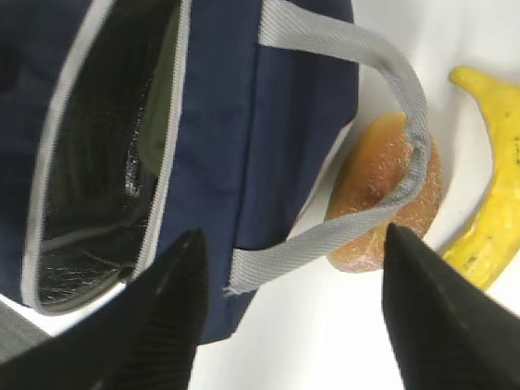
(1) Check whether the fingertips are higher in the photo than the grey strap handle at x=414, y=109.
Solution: no
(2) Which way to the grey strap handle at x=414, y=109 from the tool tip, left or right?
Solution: right
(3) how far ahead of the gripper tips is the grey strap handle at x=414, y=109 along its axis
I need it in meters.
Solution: 0.140 meters
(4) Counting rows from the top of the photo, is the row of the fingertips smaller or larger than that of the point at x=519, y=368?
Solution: smaller
